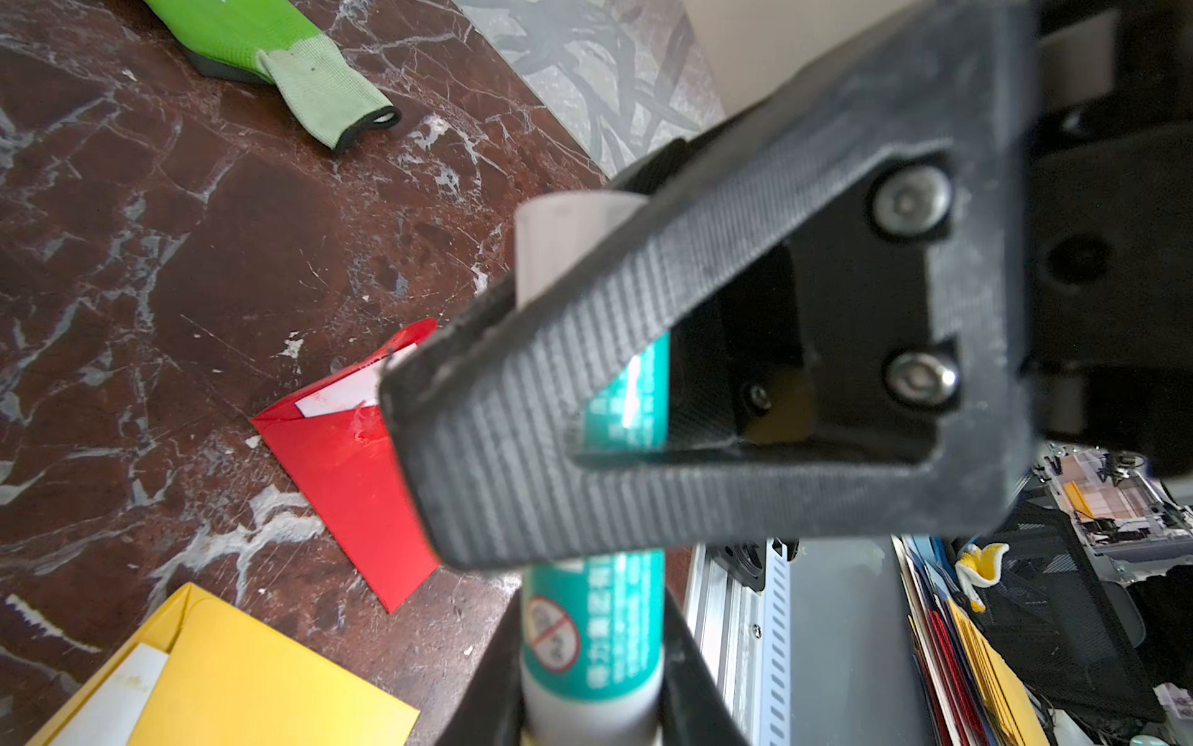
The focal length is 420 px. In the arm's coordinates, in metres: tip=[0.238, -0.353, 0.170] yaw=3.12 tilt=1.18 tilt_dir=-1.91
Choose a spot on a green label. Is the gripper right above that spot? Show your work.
Green label: pixel (590, 602)
Going straight down, the gripper lands at: (594, 607)
Offset right in the picture ≈ -0.029 m
Offset up in the picture ≈ -0.006 m
Picture right, in the arm's axes = (cos(yaw), sin(yaw)) = (cos(3.12), sin(3.12)) = (-1.000, 0.022)
Picture up, in the arm's axes = (-sin(yaw), cos(yaw)) = (-0.022, -1.000)
Move = offset right · picture right + offset up · picture up = -0.029 · (-1.000, 0.022) + (-0.006) · (-0.022, -1.000) = (0.029, 0.005) m
New position = tip + move = (0.238, -0.353) + (0.029, 0.005) = (0.267, -0.348) m
Distance to move = √(0.029² + 0.005²) = 0.029 m
Lined up (within 0.02 m)? 0.029 ≥ 0.02, so no
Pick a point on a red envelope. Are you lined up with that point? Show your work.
Red envelope: pixel (333, 449)
Going straight down, the gripper lands at: (594, 607)
Offset right in the picture ≈ -0.052 m
Offset up in the picture ≈ 0.078 m
Picture right, in the arm's axes = (cos(yaw), sin(yaw)) = (cos(3.12), sin(3.12)) = (-1.000, 0.022)
Picture up, in the arm's axes = (-sin(yaw), cos(yaw)) = (-0.022, -1.000)
Move = offset right · picture right + offset up · picture up = -0.052 · (-1.000, 0.022) + 0.078 · (-0.022, -1.000) = (0.050, -0.079) m
New position = tip + move = (0.238, -0.353) + (0.050, -0.079) = (0.288, -0.432) m
Distance to move = √(0.050² + (-0.079)²) = 0.093 m
Lined up (within 0.02 m)? 0.093 ≥ 0.02, so no
